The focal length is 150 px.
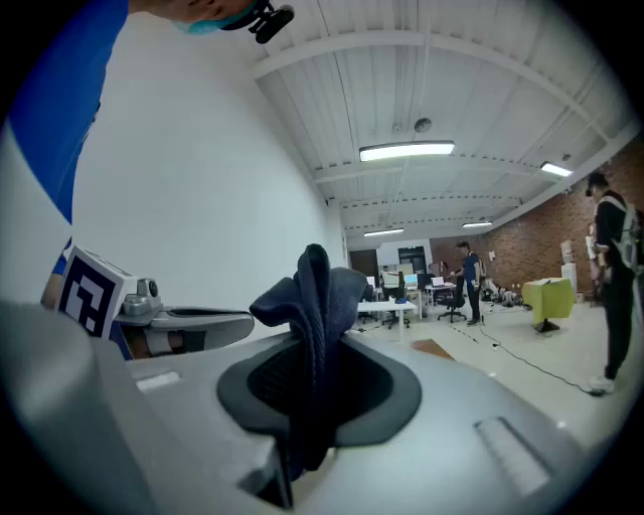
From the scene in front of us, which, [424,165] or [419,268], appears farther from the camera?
[419,268]

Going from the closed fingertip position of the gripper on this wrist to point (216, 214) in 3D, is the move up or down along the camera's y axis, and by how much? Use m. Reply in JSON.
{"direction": "up", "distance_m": 0.301}

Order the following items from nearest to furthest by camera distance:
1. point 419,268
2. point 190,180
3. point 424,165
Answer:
point 190,180 → point 424,165 → point 419,268

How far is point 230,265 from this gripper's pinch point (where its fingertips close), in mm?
995

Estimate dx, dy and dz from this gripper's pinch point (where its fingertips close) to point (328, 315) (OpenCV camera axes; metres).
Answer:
(0.010, -0.012, -0.007)

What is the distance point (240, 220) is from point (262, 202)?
0.34 m

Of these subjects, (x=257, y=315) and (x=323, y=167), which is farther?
(x=323, y=167)

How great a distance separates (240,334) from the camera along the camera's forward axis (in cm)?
15.7

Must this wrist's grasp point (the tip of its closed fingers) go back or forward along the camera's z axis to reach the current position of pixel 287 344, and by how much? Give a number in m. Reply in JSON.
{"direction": "back", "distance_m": 0.026}

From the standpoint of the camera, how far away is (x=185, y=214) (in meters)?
0.59

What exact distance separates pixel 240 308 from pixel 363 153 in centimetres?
194.7

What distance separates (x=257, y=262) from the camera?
1.18 meters

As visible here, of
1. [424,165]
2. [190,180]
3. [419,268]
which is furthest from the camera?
[419,268]

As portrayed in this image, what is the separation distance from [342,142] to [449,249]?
431.4cm

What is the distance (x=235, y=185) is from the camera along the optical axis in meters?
0.96

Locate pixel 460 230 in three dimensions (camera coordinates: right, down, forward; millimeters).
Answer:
(4310, -776, 3814)

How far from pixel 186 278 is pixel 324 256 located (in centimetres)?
81.8

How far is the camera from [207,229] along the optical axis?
733mm

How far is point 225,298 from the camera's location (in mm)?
820

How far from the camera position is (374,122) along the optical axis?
1.48 m

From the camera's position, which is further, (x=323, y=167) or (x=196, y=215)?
(x=323, y=167)

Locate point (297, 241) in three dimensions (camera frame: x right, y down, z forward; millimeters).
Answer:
(-336, -172, 1905)

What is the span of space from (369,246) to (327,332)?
15.351 ft

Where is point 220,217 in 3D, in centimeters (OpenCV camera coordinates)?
(-64.3, -23.5, 83.0)

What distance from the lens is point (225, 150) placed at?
828 mm

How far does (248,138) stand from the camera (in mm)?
1052

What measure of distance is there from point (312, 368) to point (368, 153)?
1.98 meters
